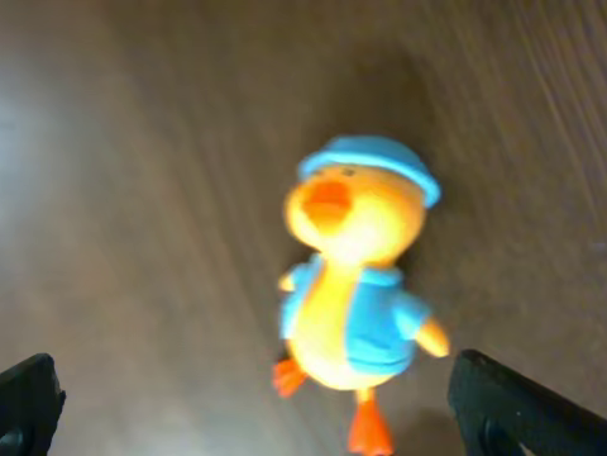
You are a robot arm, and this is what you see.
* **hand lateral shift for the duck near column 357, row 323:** right: 3.6 centimeters
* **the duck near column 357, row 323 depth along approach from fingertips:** 4.9 centimeters
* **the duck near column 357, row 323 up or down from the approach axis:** down
